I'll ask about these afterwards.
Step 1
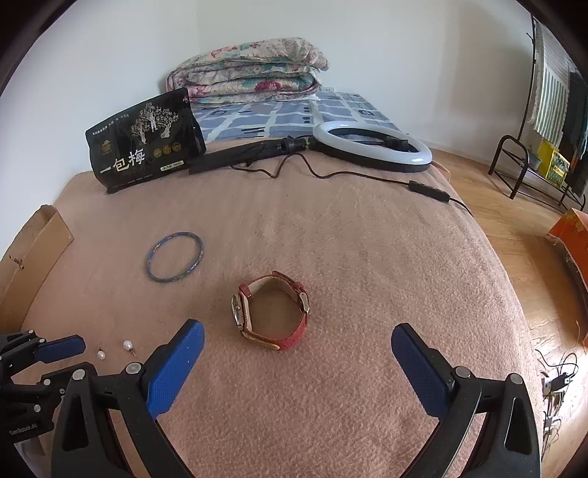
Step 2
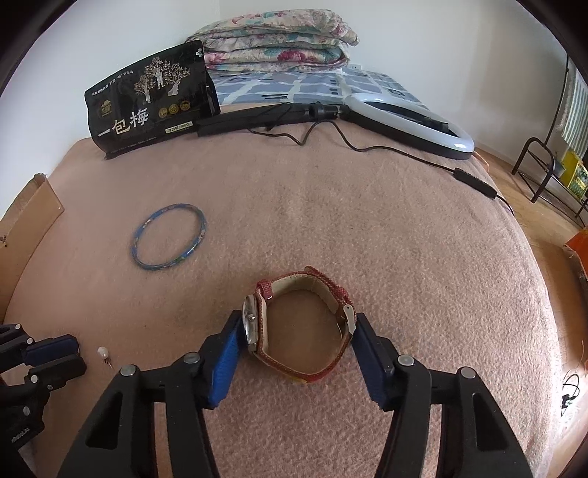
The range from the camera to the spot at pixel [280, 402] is 10 cm.
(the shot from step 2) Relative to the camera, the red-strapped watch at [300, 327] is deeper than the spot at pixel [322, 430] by 3 cm.
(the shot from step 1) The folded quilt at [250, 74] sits 74 cm from the camera.
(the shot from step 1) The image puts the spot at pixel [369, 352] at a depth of 15 cm.
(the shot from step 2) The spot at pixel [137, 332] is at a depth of 11 cm.
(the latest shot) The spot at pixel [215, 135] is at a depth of 28 cm.
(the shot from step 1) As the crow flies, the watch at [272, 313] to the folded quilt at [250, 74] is 103 cm.
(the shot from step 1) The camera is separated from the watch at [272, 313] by 17 cm.
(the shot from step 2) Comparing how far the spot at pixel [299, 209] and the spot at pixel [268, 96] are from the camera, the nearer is the spot at pixel [299, 209].
